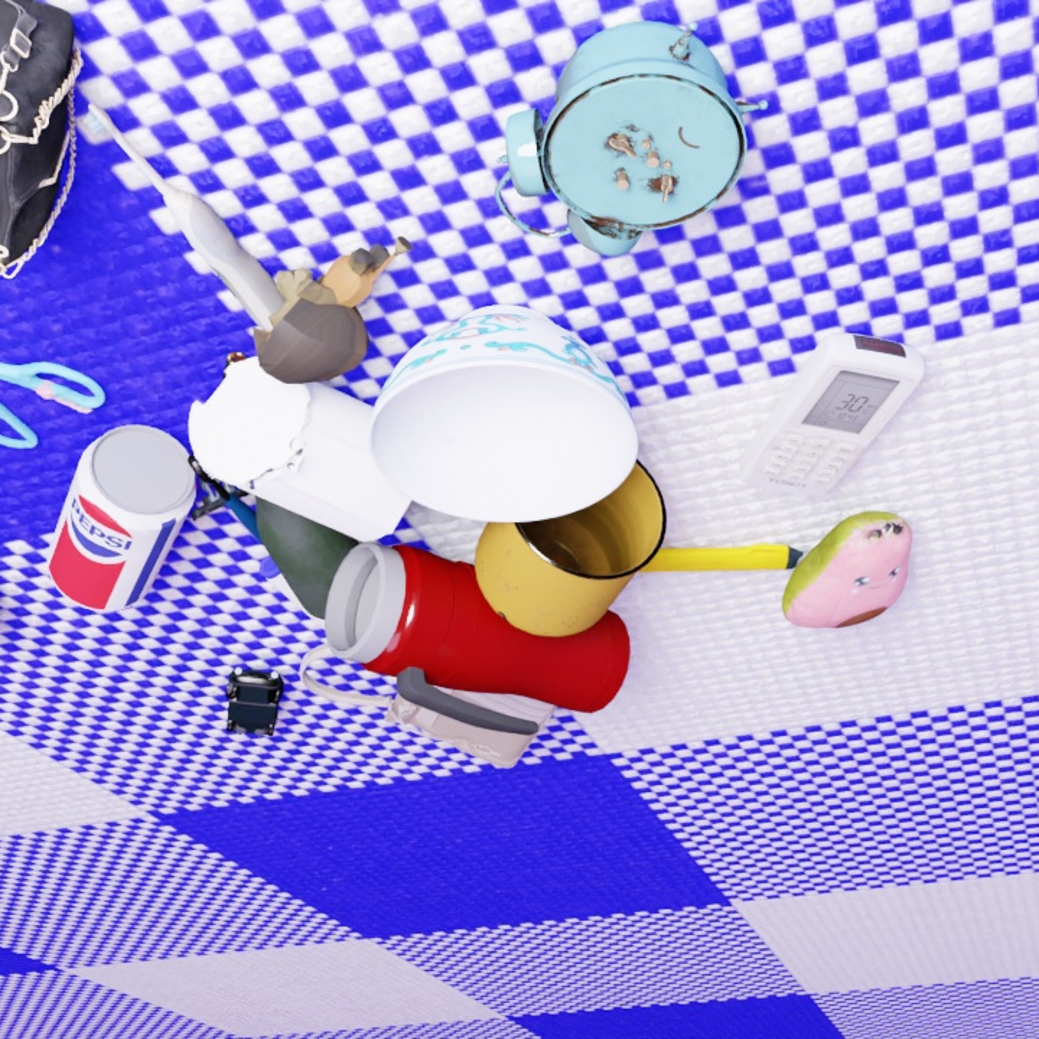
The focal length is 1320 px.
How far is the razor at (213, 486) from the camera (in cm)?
80.4
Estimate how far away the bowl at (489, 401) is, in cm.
72.5
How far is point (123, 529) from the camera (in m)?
0.81
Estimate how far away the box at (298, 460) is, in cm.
75.3
